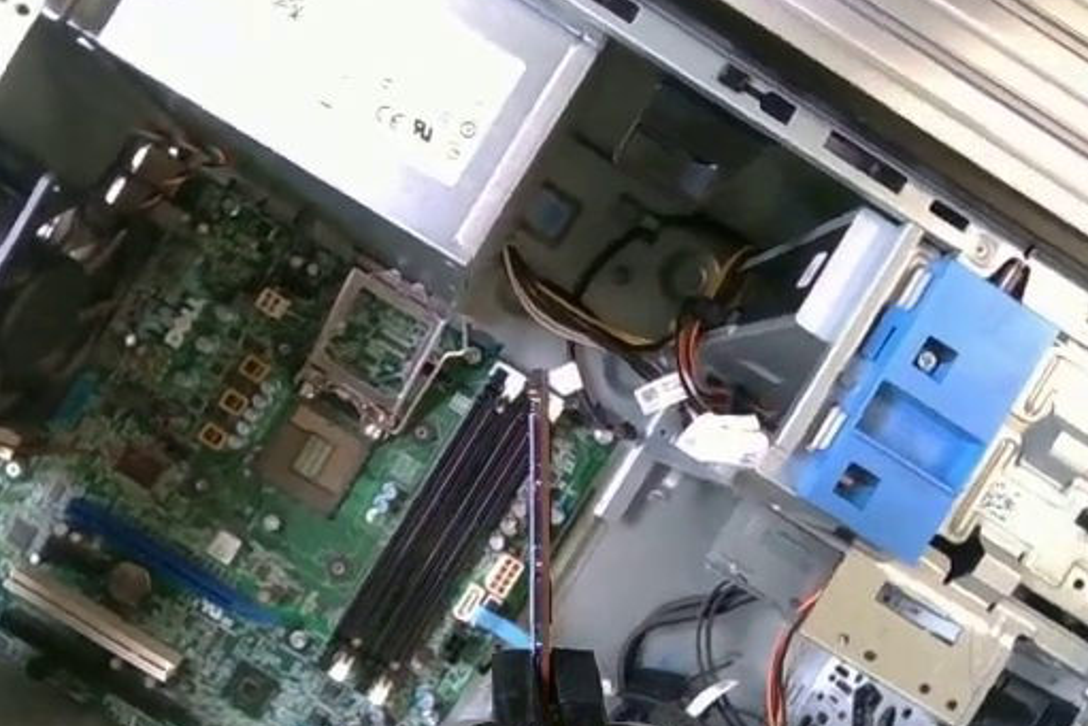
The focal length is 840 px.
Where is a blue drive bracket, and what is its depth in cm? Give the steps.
Position in the image: (940, 371)
Edge pixels: (845, 527), (994, 286)
Size in the image = √((994 − 845)² + (527 − 286)²) = 283 px
True size ≈ 8.1 cm
Distance = focal length × true size ÷ size in the image = 840 × 8.1 ÷ 283 = 24.0 cm
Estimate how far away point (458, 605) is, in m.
0.391
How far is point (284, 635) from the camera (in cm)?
39.7
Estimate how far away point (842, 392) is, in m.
0.249
